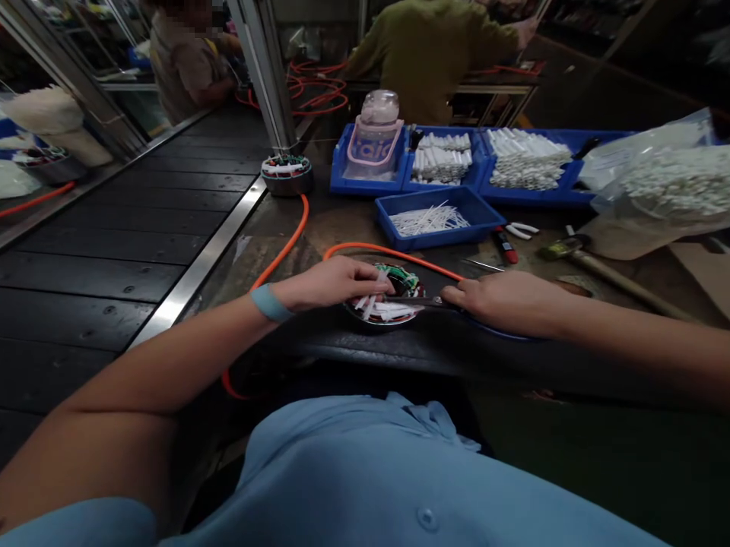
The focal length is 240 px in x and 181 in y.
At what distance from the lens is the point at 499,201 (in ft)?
1.828

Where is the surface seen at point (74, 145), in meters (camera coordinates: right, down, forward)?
(-0.788, -0.462, 0.555)

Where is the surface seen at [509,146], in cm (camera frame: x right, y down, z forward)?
(27.4, -32.5, 49.1)

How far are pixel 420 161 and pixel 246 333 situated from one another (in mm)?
569

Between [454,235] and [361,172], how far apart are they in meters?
0.316

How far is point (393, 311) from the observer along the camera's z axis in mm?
302

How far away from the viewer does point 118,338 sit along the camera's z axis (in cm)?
32.7

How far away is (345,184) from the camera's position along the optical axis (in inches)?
20.69

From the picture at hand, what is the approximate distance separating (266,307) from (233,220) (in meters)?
0.408

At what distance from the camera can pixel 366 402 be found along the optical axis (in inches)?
15.05

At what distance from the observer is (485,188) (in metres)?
0.517

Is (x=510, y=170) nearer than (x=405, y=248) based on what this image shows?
No

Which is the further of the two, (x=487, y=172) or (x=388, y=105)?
(x=487, y=172)

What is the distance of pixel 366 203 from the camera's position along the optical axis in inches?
22.14

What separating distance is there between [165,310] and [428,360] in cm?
42.7

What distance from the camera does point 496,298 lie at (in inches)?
9.49

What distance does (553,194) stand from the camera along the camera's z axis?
529mm

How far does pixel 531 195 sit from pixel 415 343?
1.549 ft

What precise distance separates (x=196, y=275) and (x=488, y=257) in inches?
21.39

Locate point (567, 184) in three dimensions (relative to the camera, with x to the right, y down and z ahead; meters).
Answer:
(0.394, -0.234, 0.516)

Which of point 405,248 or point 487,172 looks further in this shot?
point 487,172
